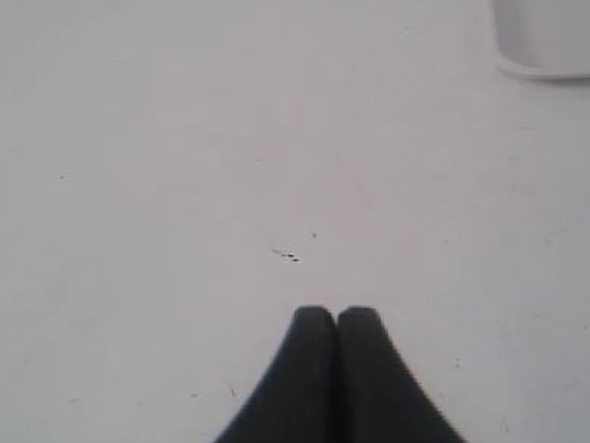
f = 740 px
What distance is the spot at [290, 178] from the camera at? Answer: Looks like 36.4 centimetres.
What distance is the spot at [395, 67] from the camera at? Answer: Looks like 42.4 centimetres.
What distance is the spot at [194, 307] from the camera at? Answer: Looks like 31.2 centimetres.
What distance is the spot at [428, 6] from the camera at? Answer: Looks like 47.3 centimetres.
What distance is the spot at [40, 325] from the camera at? Answer: Looks like 32.0 centimetres.
What distance is the spot at [194, 308] from the camera at? Answer: Looks like 31.2 centimetres.
What's the z-distance of the spot at [443, 360] from the camera? Answer: Close to 27.6 centimetres.
